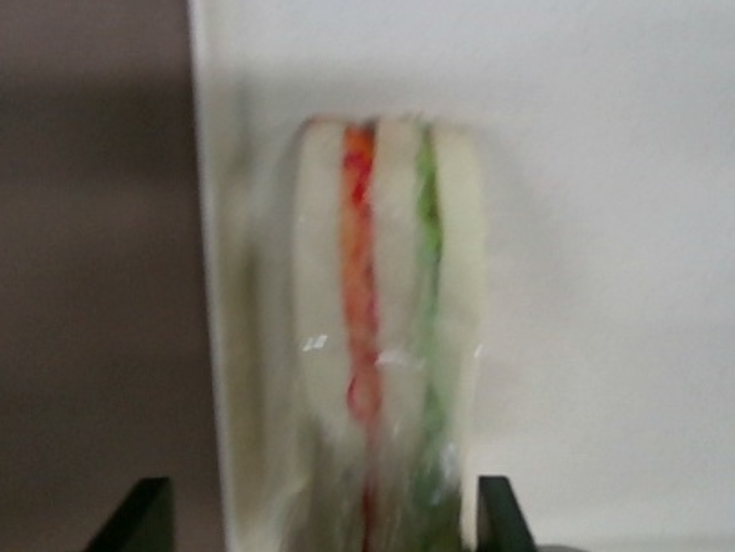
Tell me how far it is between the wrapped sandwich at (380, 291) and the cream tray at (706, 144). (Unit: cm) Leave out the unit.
12.6

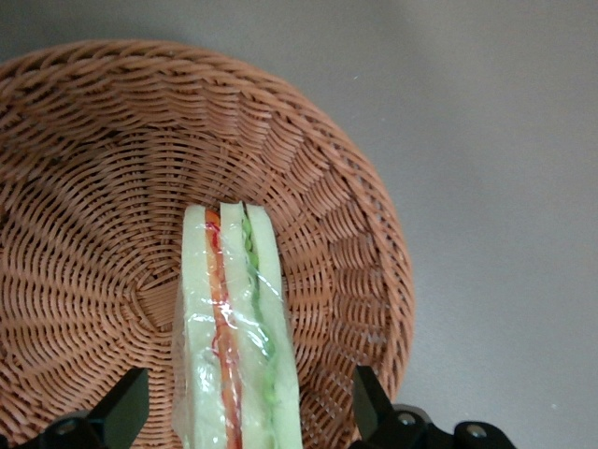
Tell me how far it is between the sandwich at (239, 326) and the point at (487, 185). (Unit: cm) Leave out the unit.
20.6

